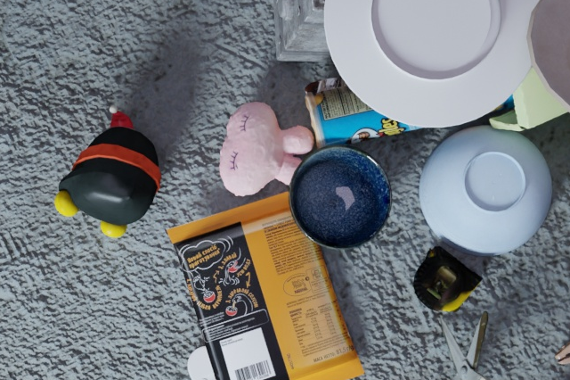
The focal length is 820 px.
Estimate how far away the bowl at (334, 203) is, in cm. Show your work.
Edge pixels: (338, 145), (338, 248)
True size: about 11.4 cm
Apparent size = 248 - 145 = 103 px
Distance = focal length * true size / apparent size = 820 * 11.4 / 103 = 90.8 cm
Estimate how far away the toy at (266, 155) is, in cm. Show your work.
Edge pixels: (220, 149), (312, 149)
True size: about 10.4 cm
Apparent size = 312 - 220 = 92 px
Distance = focal length * true size / apparent size = 820 * 10.4 / 92 = 92.7 cm
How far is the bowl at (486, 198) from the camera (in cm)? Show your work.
Edge pixels: (418, 191), (552, 191)
True size: about 14.7 cm
Apparent size = 552 - 418 = 134 px
Distance = focal length * true size / apparent size = 820 * 14.7 / 134 = 90.0 cm
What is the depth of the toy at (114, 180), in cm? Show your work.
Edge pixels: (130, 118), (63, 215)
True size: about 13.1 cm
Apparent size = sqrt((130 - 63)^2 + (215 - 118)^2) = 118 px
Distance = focal length * true size / apparent size = 820 * 13.1 / 118 = 91.0 cm
